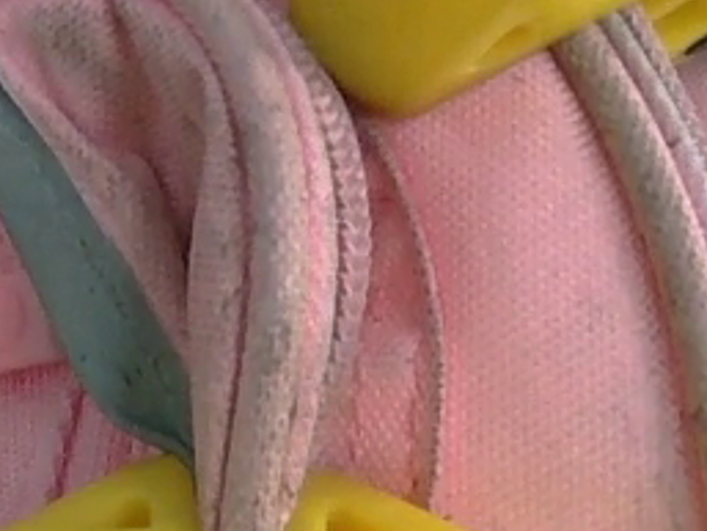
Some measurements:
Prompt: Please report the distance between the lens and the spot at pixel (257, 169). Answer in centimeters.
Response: About 8.5 centimeters

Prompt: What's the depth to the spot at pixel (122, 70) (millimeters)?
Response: About 103 millimeters

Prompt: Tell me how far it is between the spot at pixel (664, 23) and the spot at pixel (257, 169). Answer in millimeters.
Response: About 47 millimeters

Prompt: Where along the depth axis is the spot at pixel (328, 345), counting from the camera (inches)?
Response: About 3.3 inches

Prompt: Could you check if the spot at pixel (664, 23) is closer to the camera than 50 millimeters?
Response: No

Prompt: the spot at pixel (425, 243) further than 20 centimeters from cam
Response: No

